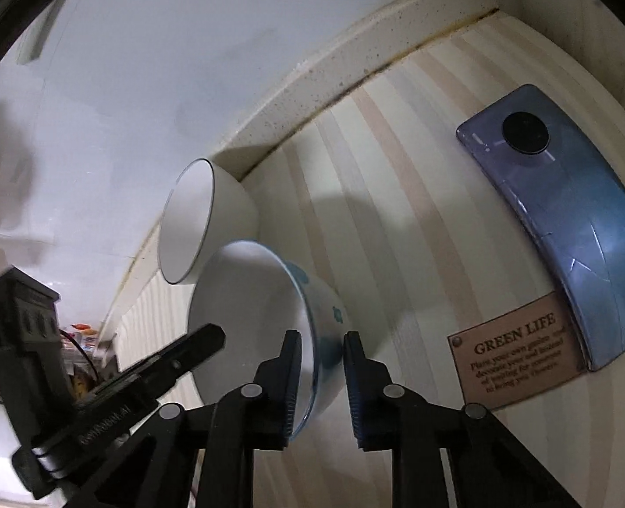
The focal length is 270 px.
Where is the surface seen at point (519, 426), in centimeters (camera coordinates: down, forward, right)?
(8.7, 8.7, 10.6)

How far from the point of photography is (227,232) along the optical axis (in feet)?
0.645

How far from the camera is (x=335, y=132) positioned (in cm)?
20.1

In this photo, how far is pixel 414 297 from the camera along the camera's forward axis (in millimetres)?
142

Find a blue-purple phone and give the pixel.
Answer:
(577, 217)

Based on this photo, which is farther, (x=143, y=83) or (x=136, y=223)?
(x=136, y=223)

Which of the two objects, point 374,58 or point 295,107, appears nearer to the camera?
point 374,58

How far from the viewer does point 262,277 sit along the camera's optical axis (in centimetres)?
17.4

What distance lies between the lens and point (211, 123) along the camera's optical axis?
0.701ft

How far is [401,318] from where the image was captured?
14.4 centimetres

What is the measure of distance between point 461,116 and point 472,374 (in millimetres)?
153

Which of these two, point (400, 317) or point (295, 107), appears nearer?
point (400, 317)

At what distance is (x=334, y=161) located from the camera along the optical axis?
0.196 m

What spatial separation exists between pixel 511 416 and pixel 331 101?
10.22 inches

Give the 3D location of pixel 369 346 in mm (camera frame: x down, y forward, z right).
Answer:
(55, 153, 34)

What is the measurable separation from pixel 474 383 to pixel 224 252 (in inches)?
6.21

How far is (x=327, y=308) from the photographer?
11.8cm

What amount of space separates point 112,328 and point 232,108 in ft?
2.146
